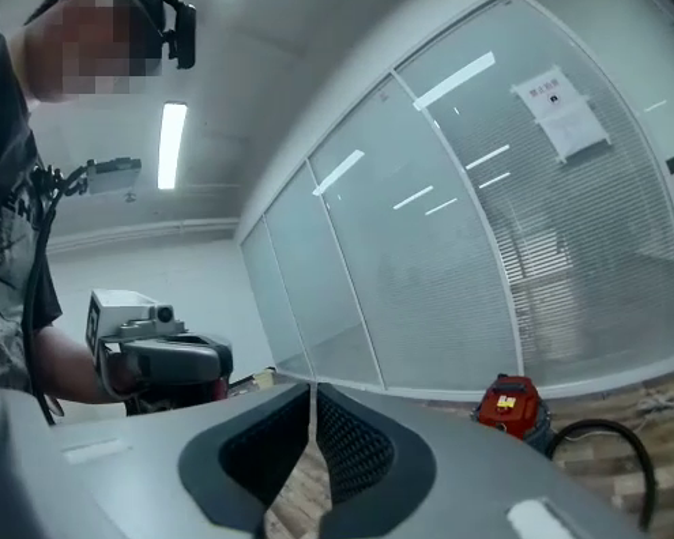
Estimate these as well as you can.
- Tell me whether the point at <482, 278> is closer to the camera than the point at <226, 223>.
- Yes
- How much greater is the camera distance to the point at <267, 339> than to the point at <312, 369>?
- 2.7 ft
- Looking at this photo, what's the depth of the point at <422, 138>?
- 3.9 ft
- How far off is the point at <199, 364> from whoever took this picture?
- 0.4 ft
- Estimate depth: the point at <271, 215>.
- 8.3 ft
